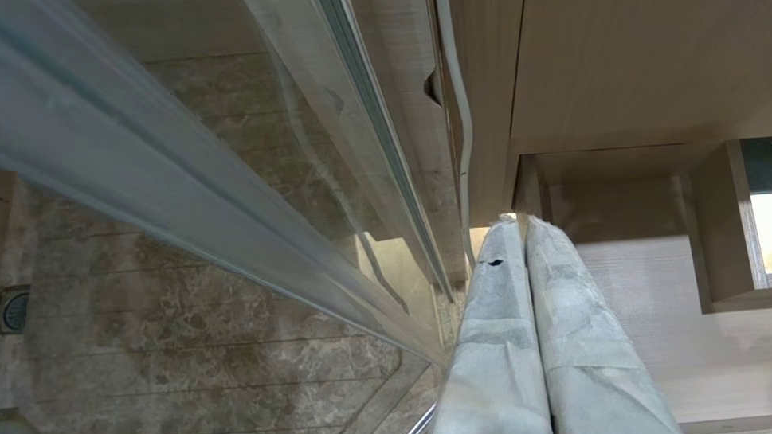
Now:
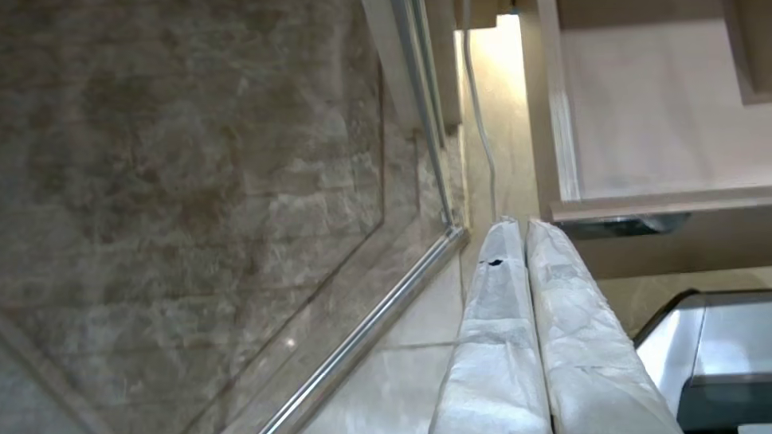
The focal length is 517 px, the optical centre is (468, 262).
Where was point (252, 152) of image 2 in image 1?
[286, 299]
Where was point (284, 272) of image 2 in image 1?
[315, 412]
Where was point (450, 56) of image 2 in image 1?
[461, 255]
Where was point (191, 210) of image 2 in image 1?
[234, 354]
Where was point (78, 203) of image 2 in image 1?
[135, 346]
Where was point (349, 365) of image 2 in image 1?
out of view
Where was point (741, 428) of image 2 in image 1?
out of view
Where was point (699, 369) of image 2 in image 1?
out of view
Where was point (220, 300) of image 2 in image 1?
out of view
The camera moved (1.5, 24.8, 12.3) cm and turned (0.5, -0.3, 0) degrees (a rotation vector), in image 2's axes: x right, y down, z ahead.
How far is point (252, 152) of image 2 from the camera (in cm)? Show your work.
Match in image 1: (286, 299)
Lens distortion: small
With the camera's turn undone = (286, 299) rotated by (-0.5, 0.3, 0) degrees = (289, 303)
Parallax in y = 303 - 152 = 151 px
Pixels from centre = 303 - 262 = 41 px
Depth = (focal length * move down - pixels from centre * move ahead) / parallax = (517 * 24.8 - 41 * 12.3) / 151 = (12821.6 - 504.3) / 151 = 12317.3 / 151 = 81.6 cm
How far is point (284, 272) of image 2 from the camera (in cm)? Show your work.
Match in image 1: (315, 412)
Lens distortion: small
With the camera's turn undone = (315, 412) rotated by (-0.5, 0.3, 0) degrees = (318, 417)
Parallax in y = 417 - 272 = 145 px
Pixels from centre = 417 - 262 = 155 px
Depth = (focal length * move down - pixels from centre * move ahead) / parallax = (517 * 24.8 - 155 * 12.3) / 145 = (12821.6 - 1906.5) / 145 = 10915.1 / 145 = 75.3 cm
